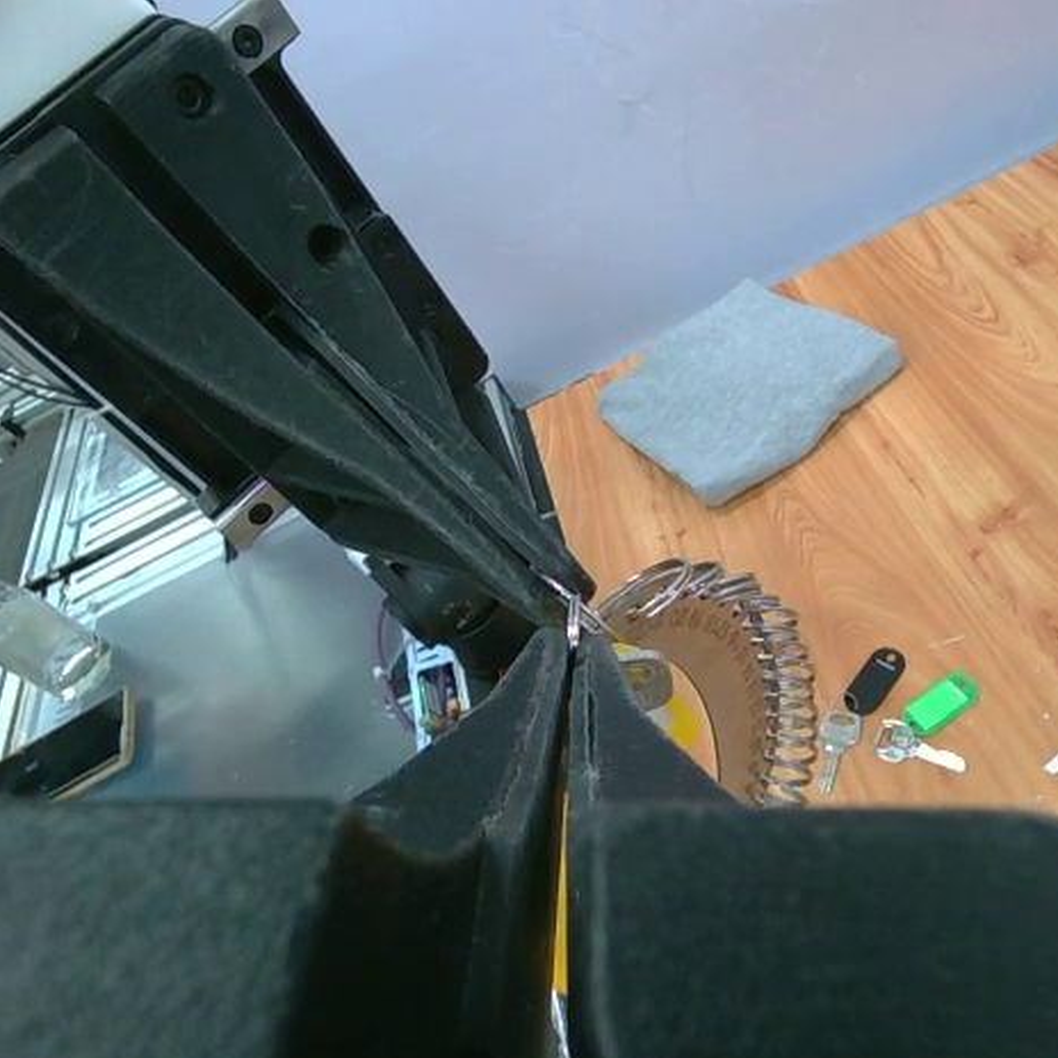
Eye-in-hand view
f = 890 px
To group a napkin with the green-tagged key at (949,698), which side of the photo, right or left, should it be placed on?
right
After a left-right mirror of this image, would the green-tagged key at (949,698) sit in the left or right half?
left
